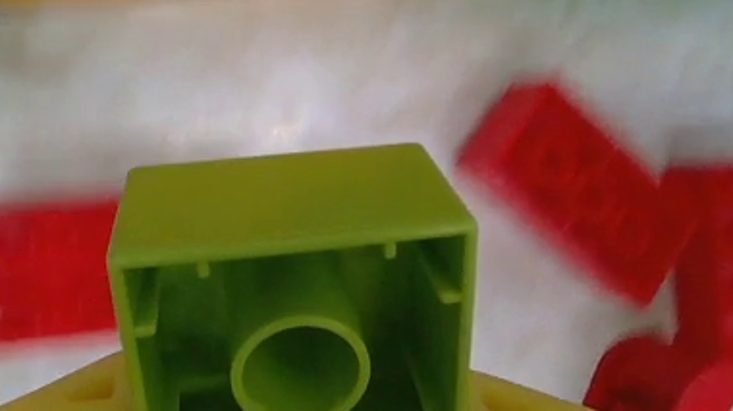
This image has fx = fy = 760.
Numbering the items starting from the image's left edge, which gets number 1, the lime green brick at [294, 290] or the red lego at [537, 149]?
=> The lime green brick.
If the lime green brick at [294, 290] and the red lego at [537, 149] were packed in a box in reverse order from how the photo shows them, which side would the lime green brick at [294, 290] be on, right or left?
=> Right.
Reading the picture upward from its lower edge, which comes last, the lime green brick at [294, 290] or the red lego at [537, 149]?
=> The red lego.
